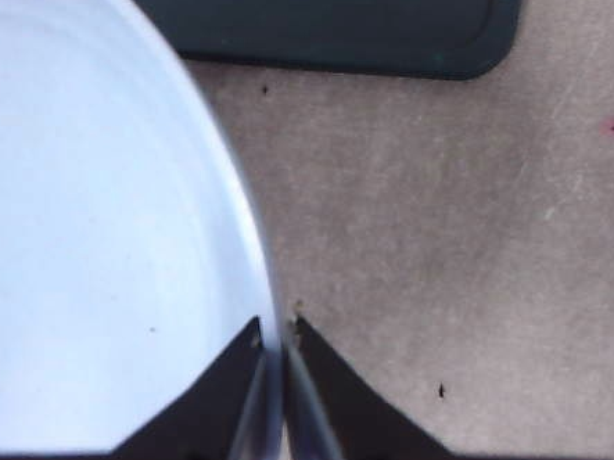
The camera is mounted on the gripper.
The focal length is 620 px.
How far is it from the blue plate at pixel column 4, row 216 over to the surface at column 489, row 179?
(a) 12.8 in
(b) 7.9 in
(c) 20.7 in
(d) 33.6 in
b

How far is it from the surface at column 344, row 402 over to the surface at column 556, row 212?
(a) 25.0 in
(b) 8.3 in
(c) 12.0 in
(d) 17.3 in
b

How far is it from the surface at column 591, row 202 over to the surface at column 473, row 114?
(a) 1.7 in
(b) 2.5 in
b

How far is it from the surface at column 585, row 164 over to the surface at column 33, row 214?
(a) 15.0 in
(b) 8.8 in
b

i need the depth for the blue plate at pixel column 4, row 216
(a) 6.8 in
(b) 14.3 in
a

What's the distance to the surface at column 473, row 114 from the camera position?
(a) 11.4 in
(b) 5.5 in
a

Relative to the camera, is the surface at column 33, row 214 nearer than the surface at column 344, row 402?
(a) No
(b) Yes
a

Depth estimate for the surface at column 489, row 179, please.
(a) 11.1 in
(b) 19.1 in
a

